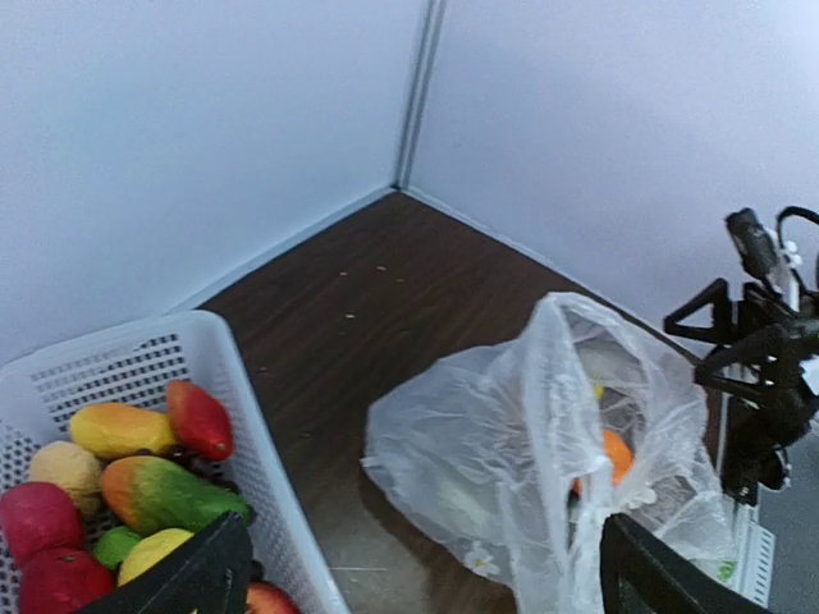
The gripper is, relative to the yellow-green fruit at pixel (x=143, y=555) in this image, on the right.
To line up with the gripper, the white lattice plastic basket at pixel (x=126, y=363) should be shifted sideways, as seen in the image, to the right.
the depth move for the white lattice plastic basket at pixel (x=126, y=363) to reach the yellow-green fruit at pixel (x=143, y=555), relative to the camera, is closer
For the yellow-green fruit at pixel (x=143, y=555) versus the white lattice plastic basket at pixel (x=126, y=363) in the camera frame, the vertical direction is down.
